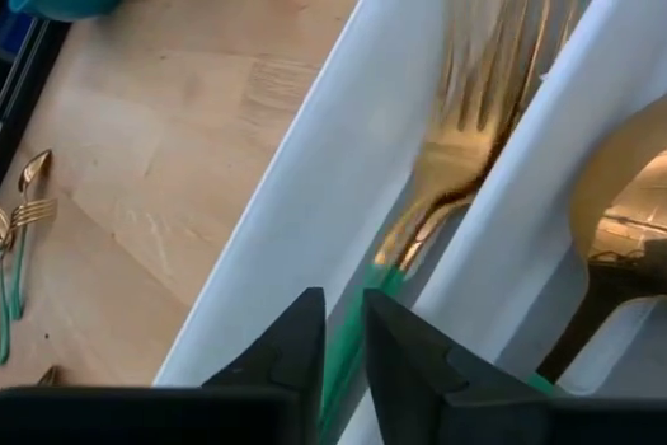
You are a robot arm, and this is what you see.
Operator: Give me the in-plane correction for aiming the gripper at the green-handled fork @ (482, 115).
Robot: 4.8 cm right and 4.4 cm up
Operator: What's the approach-axis offset to the green-handled fork @ (482, 115) from the fingertips?
Robot: 4.7 cm
